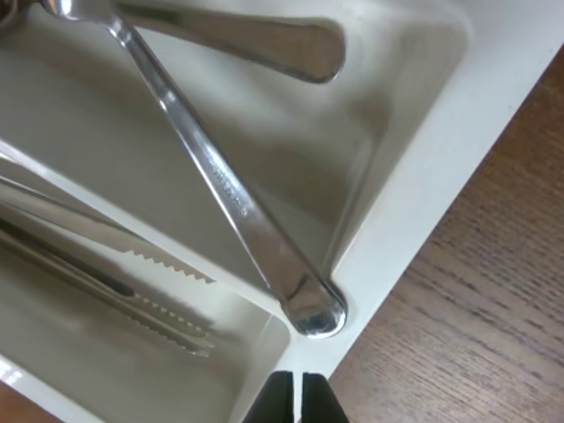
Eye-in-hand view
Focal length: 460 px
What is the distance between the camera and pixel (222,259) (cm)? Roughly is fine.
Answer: Approximately 15 centimeters.
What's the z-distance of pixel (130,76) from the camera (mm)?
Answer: Approximately 193 millimeters.
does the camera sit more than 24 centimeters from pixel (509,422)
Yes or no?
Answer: No.
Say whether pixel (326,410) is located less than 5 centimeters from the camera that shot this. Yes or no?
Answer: No.
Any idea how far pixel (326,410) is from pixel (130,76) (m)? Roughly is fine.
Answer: Approximately 0.16 meters.
